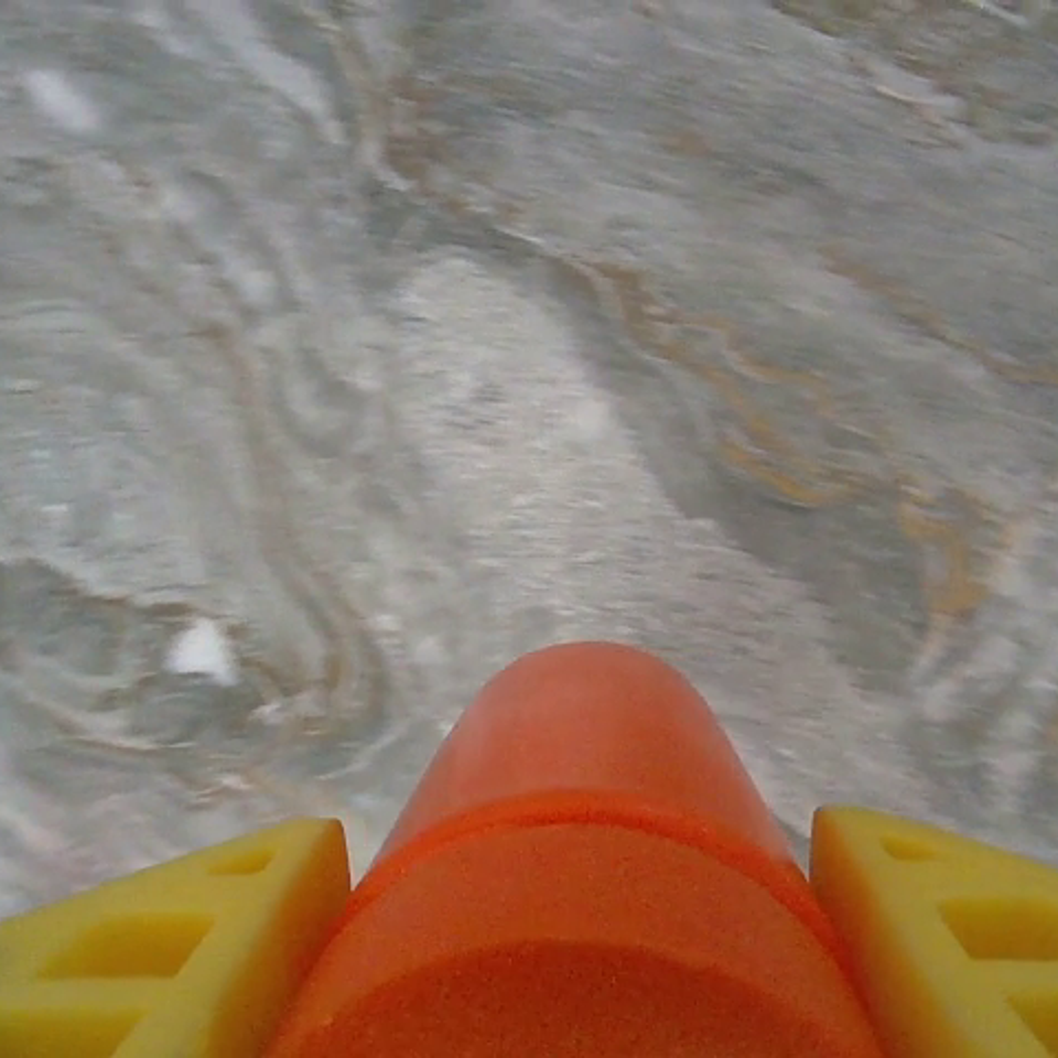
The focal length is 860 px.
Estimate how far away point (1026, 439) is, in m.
0.20
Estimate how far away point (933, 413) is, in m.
0.20
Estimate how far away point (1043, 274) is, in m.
0.20
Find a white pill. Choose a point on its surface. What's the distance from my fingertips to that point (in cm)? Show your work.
Where the fingertips would meet: at (570, 856), depth ~ 9.3 cm
White pill: at (201, 651), depth ~ 24.4 cm
Forward = object depth - fingertip depth = 24.4 - 9.3 = 15.1 cm
Right of the fingertips ~ -10.3 cm
Down from the fingertips ~ -0.1 cm
Distance = sqrt(forward**2 + right**2 + down**2) = sqrt(15.1**2 + (-10.3)**2 + (-0.1)**2) = 18.3 cm
